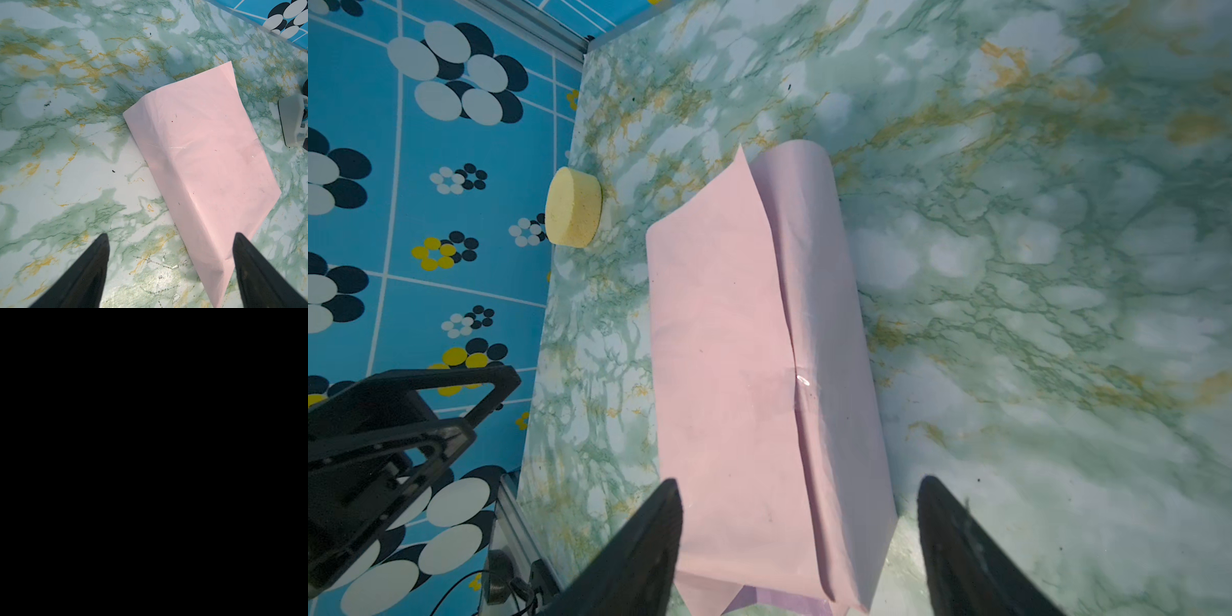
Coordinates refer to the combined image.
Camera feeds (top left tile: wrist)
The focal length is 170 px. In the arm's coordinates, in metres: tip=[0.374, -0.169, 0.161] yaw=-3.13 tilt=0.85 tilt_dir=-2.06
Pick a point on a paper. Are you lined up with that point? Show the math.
Paper: at (201, 165)
Going straight down, the gripper lands at: (113, 213)
Error right in the picture ~ 0.081 m
Error up in the picture ~ 0.052 m
Picture right, in the arm's axes = (cos(yaw), sin(yaw)) = (cos(-3.13), sin(-3.13)) = (-1.000, -0.012)
Picture up, in the arm's axes = (-sin(yaw), cos(yaw)) = (0.012, -1.000)
Move = error right * picture right + error up * picture up = 0.081 * (-1.000, -0.012) + 0.052 * (0.012, -1.000) = (-0.080, -0.053) m
New position = tip + move = (0.374, -0.169) + (-0.080, -0.053) = (0.294, -0.222) m
Length of the move = sqrt((-0.080)**2 + (-0.053)**2) = 0.096 m
Lined up (within 0.02 m)? 0.096 >= 0.02, so no
